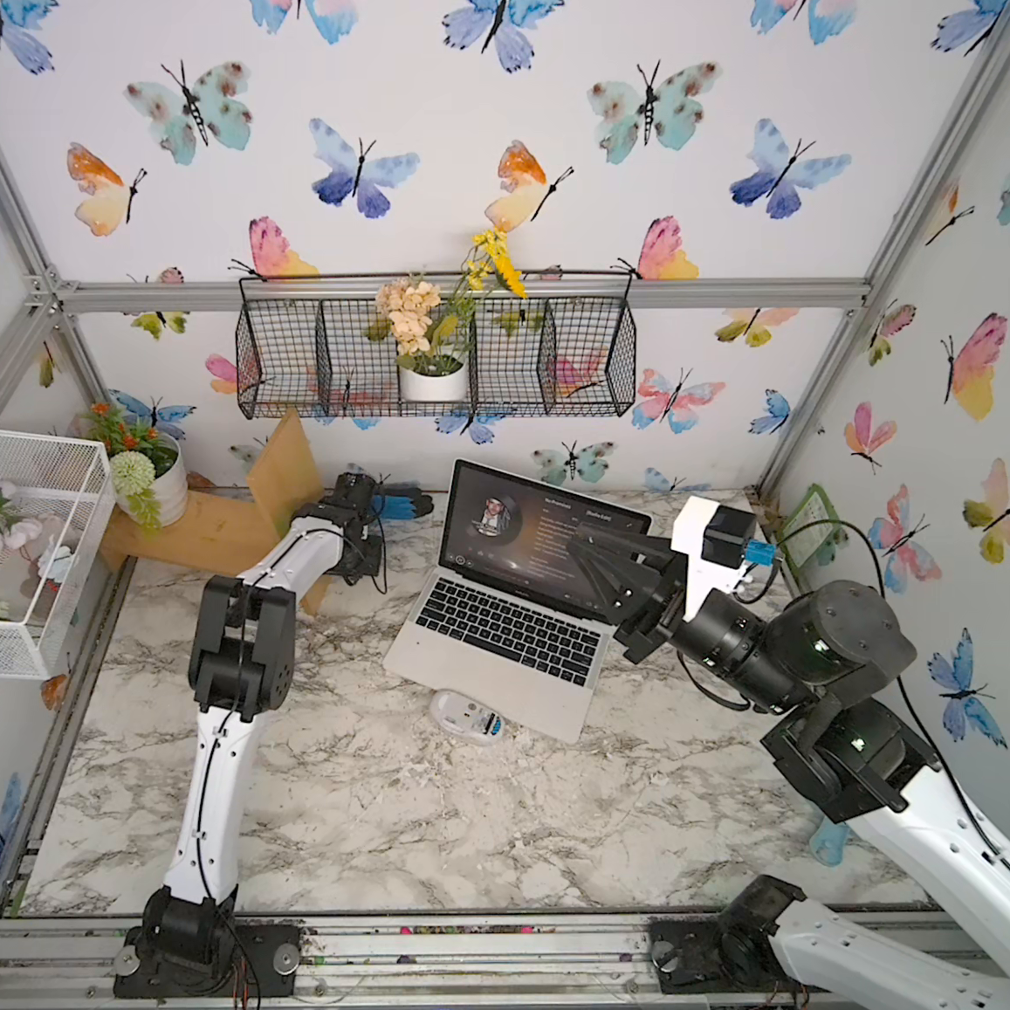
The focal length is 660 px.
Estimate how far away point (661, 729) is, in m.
0.936
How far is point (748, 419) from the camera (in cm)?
114.9
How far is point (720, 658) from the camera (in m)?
0.498
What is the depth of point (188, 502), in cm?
110.0
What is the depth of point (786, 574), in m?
1.134
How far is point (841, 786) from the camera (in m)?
0.459
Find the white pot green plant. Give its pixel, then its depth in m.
(148, 475), 0.956 m
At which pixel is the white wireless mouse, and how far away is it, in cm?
(456, 711), 92.2 cm
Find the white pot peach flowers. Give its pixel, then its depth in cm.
(434, 336), 87.9 cm
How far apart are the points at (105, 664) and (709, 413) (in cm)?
106.6
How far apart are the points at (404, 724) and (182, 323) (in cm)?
69.5
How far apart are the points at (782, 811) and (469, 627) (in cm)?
48.8
